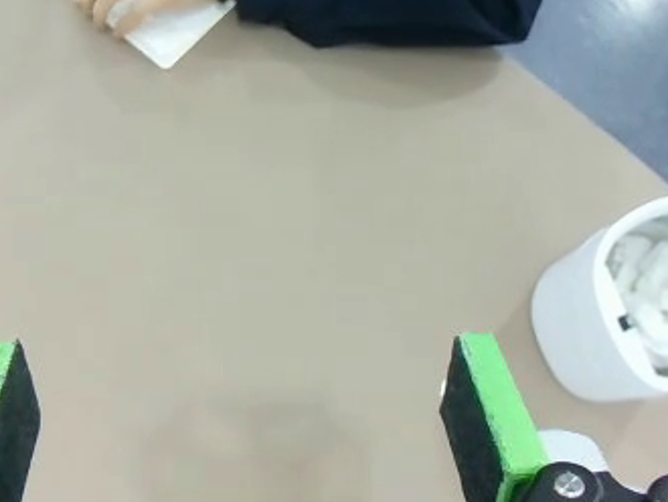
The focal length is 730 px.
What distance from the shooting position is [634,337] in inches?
18.69

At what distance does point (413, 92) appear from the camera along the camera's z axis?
0.649m

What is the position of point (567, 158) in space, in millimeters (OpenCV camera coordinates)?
(214, -81, 646)

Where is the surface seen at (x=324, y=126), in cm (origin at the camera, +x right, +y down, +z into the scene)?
(-0.8, -10.8, 63.4)

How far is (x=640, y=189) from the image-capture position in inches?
25.43

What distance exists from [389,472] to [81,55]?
454mm

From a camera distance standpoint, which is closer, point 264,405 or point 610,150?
point 264,405

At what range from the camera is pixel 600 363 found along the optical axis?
506 mm

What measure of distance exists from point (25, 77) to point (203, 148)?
0.186 metres

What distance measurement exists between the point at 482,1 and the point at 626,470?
0.423m

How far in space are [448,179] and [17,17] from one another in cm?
43.5

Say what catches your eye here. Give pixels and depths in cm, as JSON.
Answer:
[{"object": "small white bin", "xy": [608, 328], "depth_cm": 47.2}]

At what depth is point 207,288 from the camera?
0.594m

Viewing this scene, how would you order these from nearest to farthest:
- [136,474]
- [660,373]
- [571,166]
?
[660,373] → [136,474] → [571,166]

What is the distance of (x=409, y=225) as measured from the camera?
2.030 feet

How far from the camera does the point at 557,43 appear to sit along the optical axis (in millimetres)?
1702

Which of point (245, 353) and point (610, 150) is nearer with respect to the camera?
point (245, 353)

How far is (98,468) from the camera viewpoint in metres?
0.553
